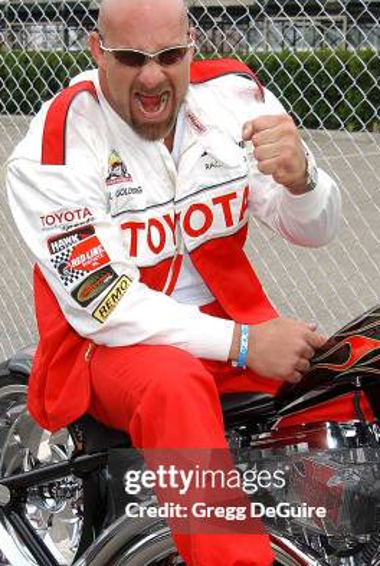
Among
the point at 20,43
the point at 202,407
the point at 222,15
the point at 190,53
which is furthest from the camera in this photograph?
the point at 20,43

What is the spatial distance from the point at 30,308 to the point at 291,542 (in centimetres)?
459

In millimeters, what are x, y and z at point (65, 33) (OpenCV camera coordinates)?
(-988, -1977, 9209)

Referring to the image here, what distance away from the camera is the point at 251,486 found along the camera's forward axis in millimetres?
2559

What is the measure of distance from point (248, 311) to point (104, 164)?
53 centimetres

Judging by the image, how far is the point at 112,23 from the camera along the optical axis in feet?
9.03

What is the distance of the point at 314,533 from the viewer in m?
2.52

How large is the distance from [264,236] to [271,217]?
546 centimetres

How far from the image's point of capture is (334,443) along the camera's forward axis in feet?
8.23

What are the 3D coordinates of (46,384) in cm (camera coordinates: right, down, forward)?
(-35, 25, 283)

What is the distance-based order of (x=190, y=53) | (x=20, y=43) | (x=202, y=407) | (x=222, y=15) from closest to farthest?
(x=202, y=407)
(x=190, y=53)
(x=222, y=15)
(x=20, y=43)

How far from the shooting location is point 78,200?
275cm

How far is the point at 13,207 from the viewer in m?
2.89

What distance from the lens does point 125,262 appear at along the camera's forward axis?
2737 millimetres

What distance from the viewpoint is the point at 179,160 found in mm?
2925

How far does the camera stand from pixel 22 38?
825 cm

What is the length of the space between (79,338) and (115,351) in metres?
0.16

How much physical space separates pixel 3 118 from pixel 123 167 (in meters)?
11.5

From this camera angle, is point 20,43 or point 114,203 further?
point 20,43

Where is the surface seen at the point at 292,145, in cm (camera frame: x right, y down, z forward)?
(24, -32, 266)

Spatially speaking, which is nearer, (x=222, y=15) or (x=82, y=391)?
(x=82, y=391)

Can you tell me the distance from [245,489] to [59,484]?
0.84 meters
